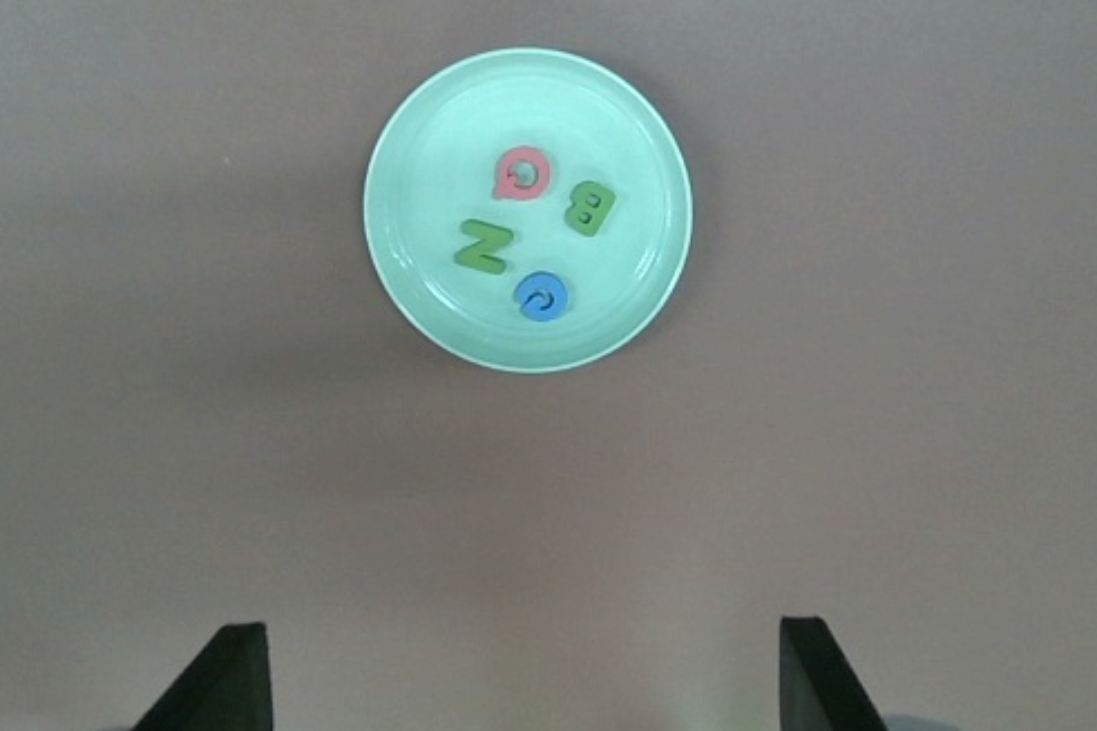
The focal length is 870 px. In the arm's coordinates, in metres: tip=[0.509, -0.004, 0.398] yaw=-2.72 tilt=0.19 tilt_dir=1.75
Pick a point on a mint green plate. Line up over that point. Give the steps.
Mint green plate: at (528, 188)
Spot straight below the gripper: (585, 229)
Error right in the picture ≈ -0.035 m
Error up in the picture ≈ 0.025 m
Picture right, in the arm's axes = (cos(yaw), sin(yaw)) = (cos(-2.72), sin(-2.72)) = (-0.912, -0.409)
Picture up, in the arm's axes = (-sin(yaw), cos(yaw)) = (0.409, -0.912)
Move = error right × picture right + error up × picture up = -0.035 × (-0.912, -0.409) + 0.025 × (0.409, -0.912) = (0.042, -0.008) m
Goal = tip + move = (0.509, -0.004) + (0.042, -0.008) = (0.551, -0.012) m
Length of the move = √(0.042² + (-0.008)²) = 0.043 m
Lined up before moving (within 0.02 m)? 0.043 ≥ 0.02, so no
